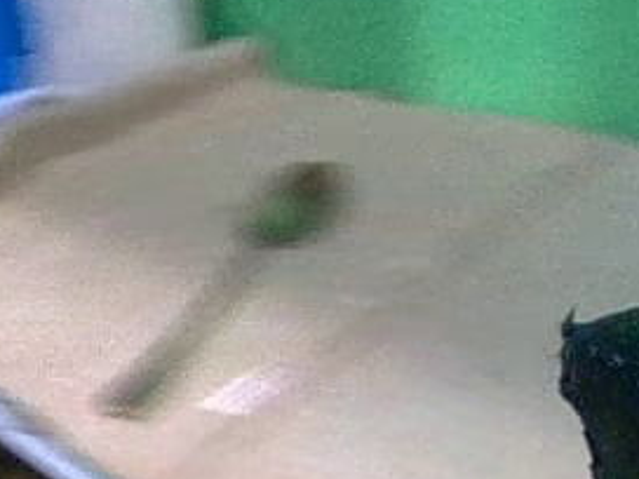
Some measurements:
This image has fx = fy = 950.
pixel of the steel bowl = Not in this picture.
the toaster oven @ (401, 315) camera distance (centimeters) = Not in view.
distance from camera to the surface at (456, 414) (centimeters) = 31.1
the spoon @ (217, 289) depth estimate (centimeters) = 39.5
